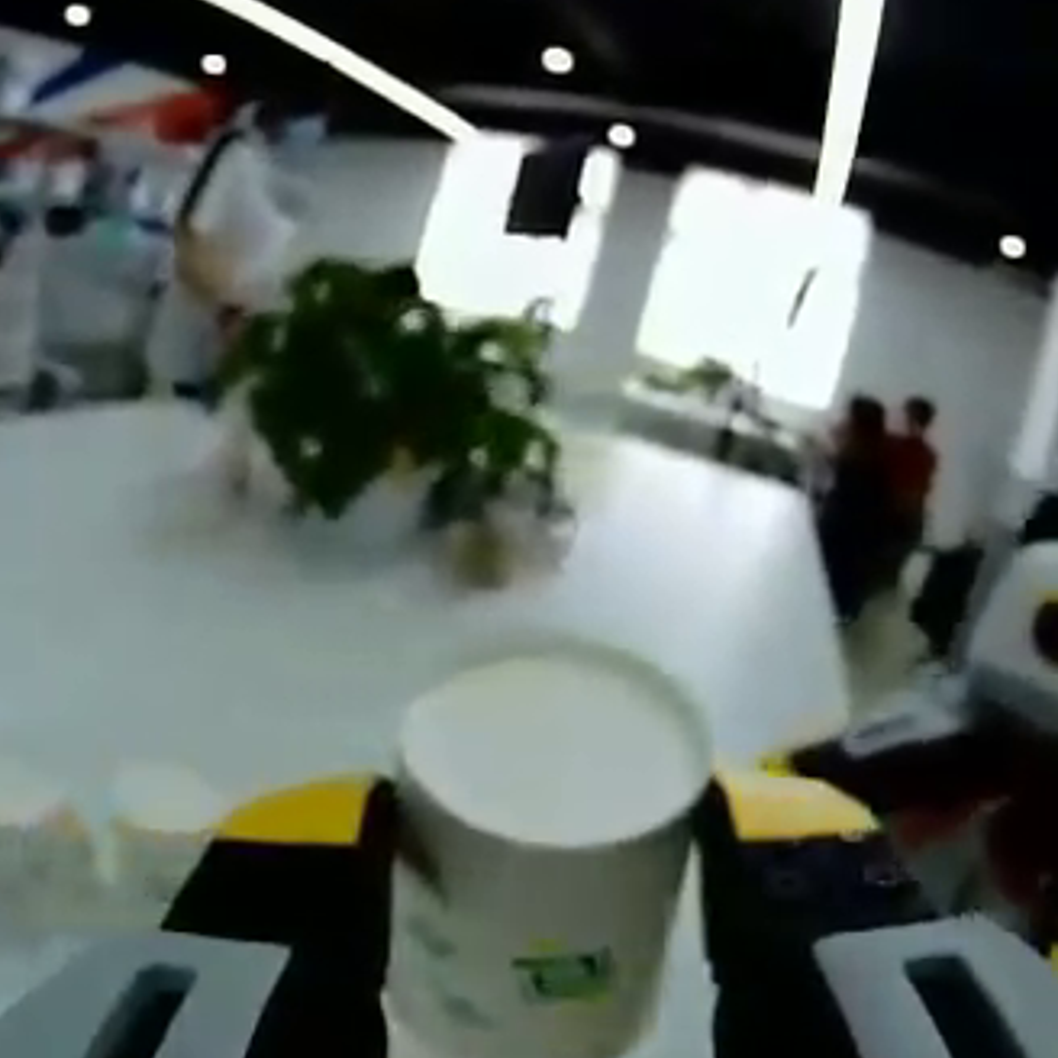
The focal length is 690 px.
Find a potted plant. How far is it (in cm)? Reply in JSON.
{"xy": [362, 385], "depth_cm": 61.0}
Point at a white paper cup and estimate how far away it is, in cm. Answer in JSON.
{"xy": [556, 759], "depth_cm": 10.2}
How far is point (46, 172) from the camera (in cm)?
353.8
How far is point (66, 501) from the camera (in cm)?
64.4
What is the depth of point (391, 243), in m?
5.248
